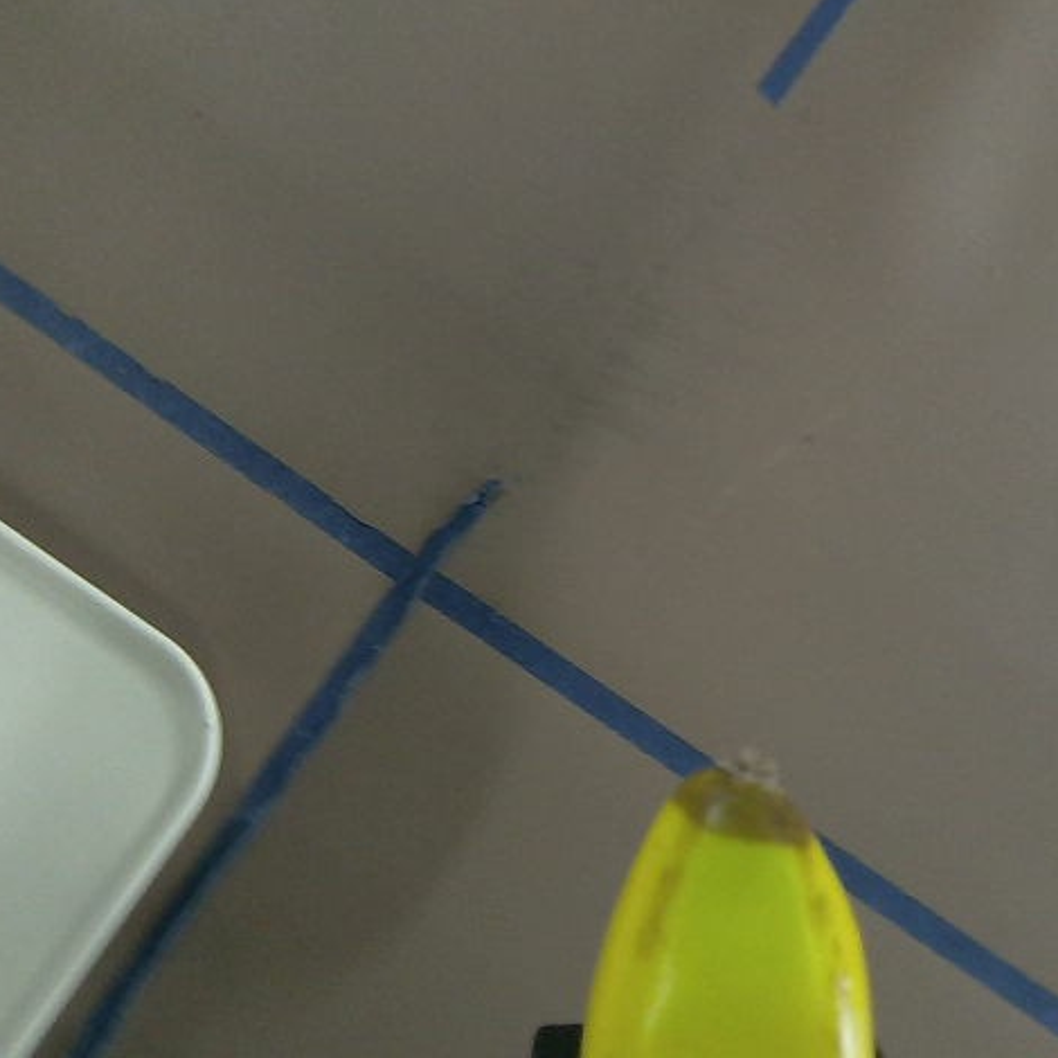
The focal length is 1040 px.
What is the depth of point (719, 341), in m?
0.347
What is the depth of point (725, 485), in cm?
33.9
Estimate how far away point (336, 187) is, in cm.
34.1
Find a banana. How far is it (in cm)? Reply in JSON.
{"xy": [732, 957], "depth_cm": 9.9}
